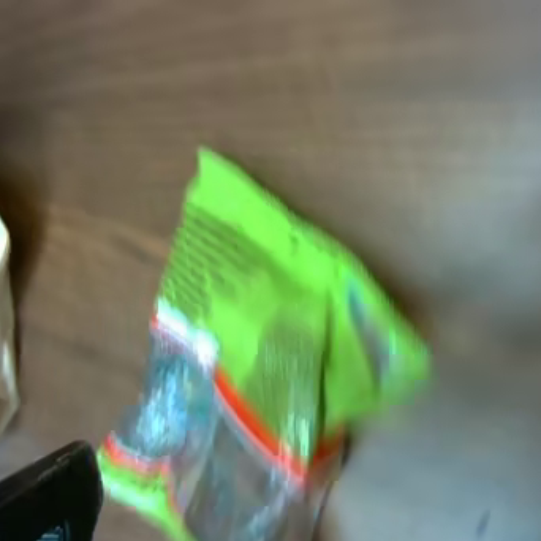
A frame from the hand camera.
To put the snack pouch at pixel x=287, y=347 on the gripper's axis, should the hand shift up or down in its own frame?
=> Go down.
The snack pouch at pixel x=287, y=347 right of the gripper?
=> no
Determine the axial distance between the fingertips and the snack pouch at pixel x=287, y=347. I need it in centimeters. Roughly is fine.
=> 10 cm along the approach axis.
